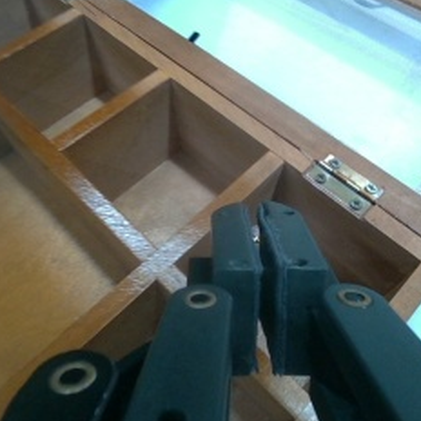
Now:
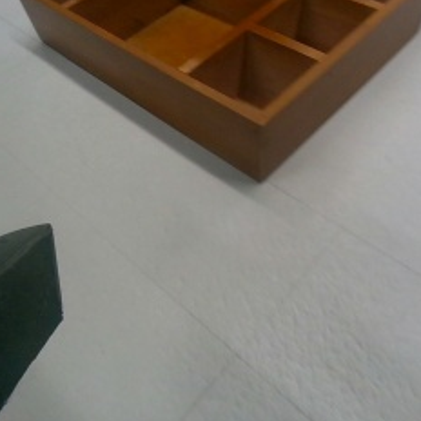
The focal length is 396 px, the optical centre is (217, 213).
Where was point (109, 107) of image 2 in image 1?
out of view
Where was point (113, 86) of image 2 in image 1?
out of view
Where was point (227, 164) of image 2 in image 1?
out of view
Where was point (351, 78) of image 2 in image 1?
out of view
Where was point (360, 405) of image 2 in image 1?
out of view
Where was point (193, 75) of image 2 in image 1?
out of view
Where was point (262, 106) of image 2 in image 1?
out of view
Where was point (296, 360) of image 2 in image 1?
out of view
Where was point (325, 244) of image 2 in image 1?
out of view
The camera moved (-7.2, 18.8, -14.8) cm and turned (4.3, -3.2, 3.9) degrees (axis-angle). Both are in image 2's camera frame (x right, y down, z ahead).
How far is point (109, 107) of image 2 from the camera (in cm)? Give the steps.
Same point in image 1: out of view, so can't triangulate
Depth ~ 29.8 cm
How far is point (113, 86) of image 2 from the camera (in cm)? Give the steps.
Same point in image 1: out of view, so can't triangulate
Depth ~ 30.6 cm
